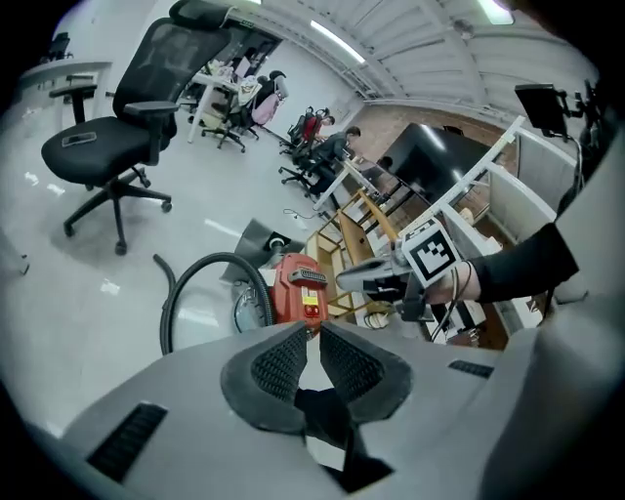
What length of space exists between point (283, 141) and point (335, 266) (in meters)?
4.341

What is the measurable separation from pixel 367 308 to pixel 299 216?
1.178 metres

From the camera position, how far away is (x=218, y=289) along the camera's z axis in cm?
66.9

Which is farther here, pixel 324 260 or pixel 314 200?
pixel 314 200

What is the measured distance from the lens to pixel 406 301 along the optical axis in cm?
19.5

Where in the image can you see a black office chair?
(118, 118)

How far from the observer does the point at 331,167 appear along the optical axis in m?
2.031

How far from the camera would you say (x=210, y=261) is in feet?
1.697

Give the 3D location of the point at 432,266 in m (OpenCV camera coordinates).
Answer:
(0.155, 0.022, 0.166)

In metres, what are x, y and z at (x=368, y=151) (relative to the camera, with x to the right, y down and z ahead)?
(1.072, -1.947, 2.539)

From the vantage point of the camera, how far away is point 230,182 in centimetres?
126.7

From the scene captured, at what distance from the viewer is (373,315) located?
944mm

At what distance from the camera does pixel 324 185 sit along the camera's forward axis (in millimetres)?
2215

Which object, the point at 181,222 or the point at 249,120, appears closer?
the point at 181,222

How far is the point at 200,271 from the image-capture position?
65.9 centimetres

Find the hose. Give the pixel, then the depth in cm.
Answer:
[220,259], 50.2 cm

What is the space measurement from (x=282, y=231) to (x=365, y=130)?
3.479 metres

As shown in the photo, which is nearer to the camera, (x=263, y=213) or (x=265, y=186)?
(x=263, y=213)

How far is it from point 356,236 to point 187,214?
1.187 m
